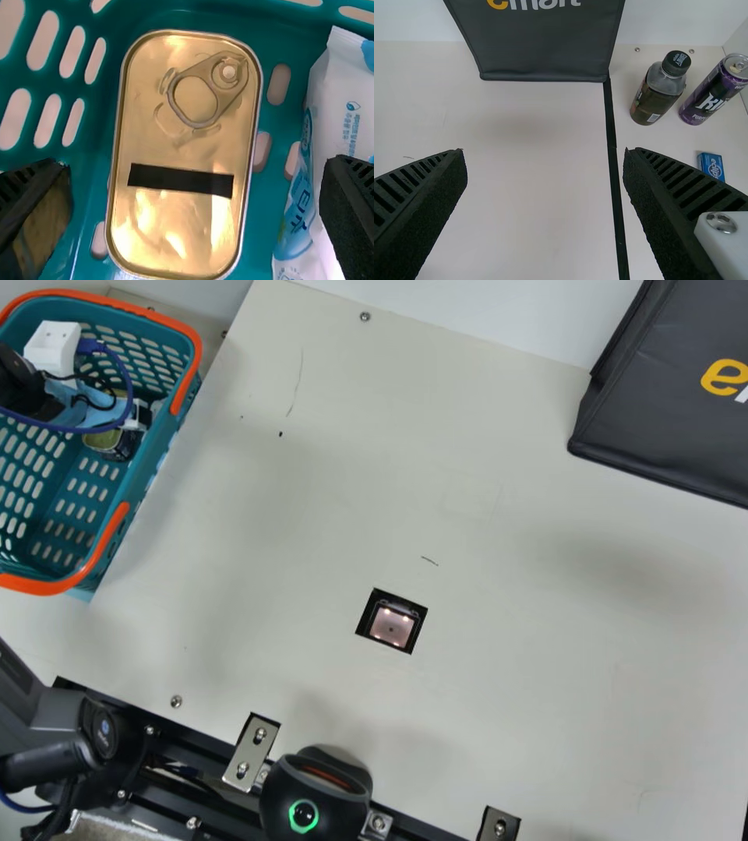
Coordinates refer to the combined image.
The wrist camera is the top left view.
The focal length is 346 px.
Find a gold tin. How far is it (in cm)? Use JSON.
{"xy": [180, 235], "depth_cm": 14.1}
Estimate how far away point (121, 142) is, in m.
0.140
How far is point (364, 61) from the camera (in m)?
0.150
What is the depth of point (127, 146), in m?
0.140
